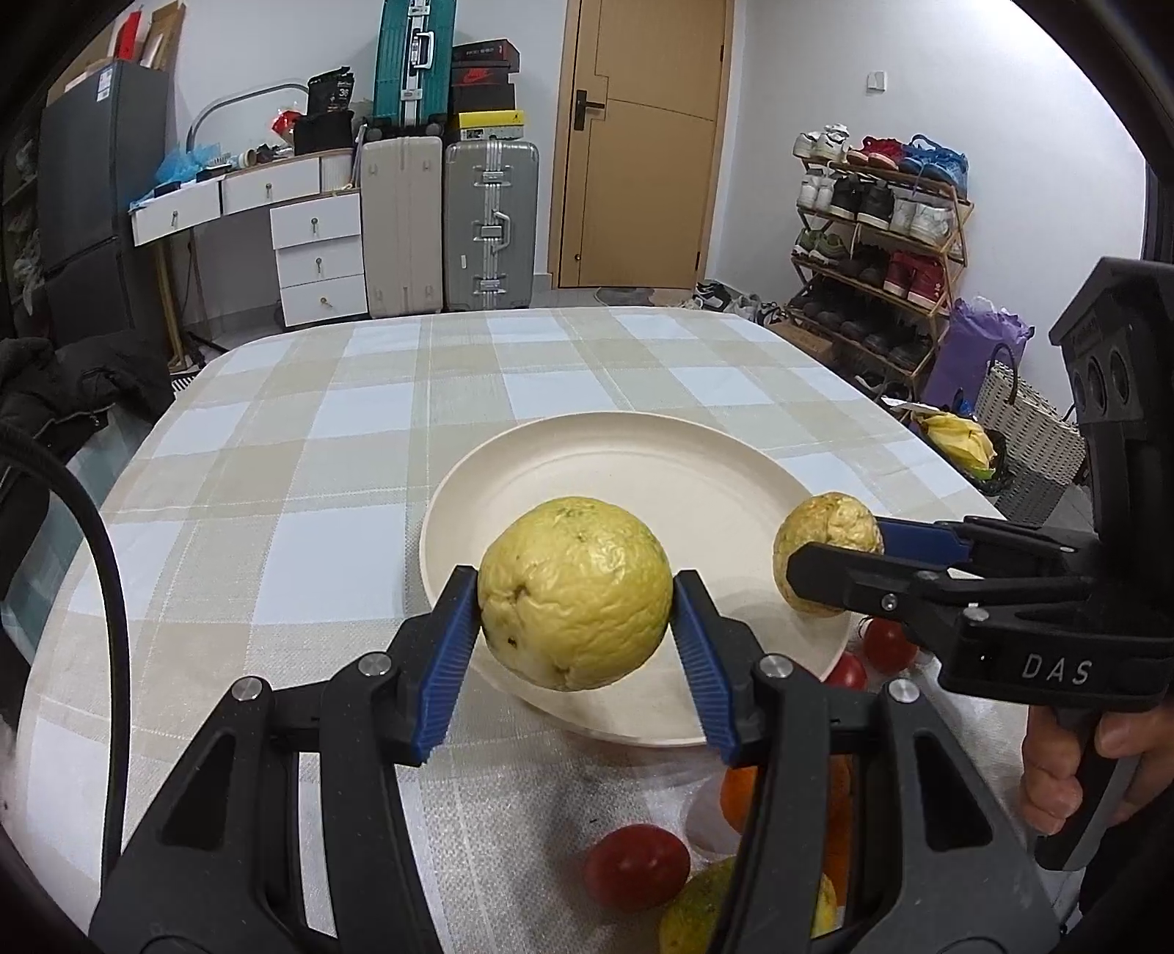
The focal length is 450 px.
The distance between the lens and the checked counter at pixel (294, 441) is 30.9 centimetres.
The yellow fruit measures 4.8 centimetres across.
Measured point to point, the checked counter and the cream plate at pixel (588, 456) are 23.2 centimetres apart.
